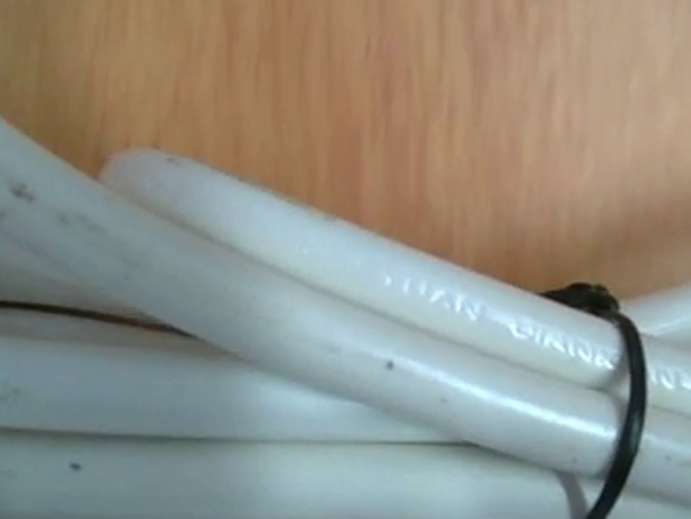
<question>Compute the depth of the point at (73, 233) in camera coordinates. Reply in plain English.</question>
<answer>The z-distance from the camera to the point at (73, 233) is 6.3cm.</answer>
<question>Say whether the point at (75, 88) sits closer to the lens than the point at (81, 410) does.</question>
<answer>no</answer>
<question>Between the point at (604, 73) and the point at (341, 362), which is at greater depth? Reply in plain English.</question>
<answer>Of the point at (604, 73) and the point at (341, 362), the one sitting further away is the point at (604, 73).</answer>
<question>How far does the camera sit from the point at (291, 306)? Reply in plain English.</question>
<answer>The point at (291, 306) has a depth from the camera of 6.4cm.</answer>
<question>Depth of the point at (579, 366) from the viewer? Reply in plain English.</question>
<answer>Relative to the camera, the point at (579, 366) sits at a depth of 6.7cm.</answer>
